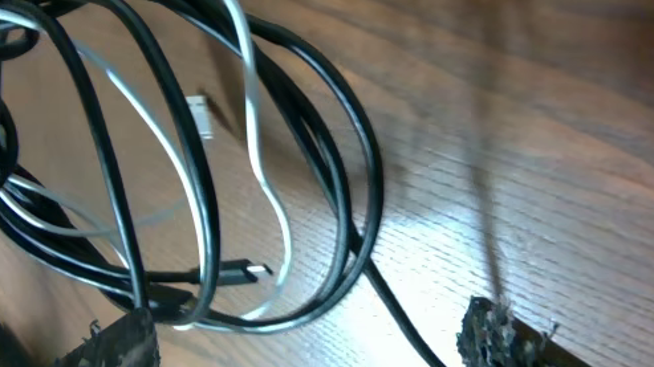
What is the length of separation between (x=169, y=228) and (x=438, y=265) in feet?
0.58

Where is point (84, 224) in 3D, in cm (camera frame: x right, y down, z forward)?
(-19.5, 3.3, 33.1)

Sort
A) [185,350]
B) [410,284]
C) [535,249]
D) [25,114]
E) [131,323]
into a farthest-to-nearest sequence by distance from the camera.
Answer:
[25,114]
[185,350]
[410,284]
[535,249]
[131,323]

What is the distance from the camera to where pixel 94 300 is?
0.35 metres

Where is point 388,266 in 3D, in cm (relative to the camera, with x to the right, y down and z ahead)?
(2.8, 3.8, 19.9)

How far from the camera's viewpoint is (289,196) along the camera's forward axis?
221 mm

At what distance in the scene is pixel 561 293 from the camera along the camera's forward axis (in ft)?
0.54

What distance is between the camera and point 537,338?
0.08m

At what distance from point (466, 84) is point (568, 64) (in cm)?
3.3

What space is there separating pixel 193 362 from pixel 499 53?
265 millimetres

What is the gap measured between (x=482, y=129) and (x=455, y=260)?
0.06 m

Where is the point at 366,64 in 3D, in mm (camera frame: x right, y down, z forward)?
(17, -51, 186)

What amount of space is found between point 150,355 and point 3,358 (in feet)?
1.63

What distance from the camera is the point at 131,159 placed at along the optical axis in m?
0.28

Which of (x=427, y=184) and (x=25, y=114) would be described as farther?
(x=25, y=114)

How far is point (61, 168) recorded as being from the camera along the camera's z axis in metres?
0.34

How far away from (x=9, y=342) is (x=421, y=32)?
1.815ft

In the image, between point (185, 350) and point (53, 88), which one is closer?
point (185, 350)

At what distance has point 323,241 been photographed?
215 mm

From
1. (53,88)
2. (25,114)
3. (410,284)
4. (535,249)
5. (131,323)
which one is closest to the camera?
(131,323)

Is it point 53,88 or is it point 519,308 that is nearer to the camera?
point 519,308

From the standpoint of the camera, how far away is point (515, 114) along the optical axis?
0.529 feet

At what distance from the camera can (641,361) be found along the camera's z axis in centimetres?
15.5
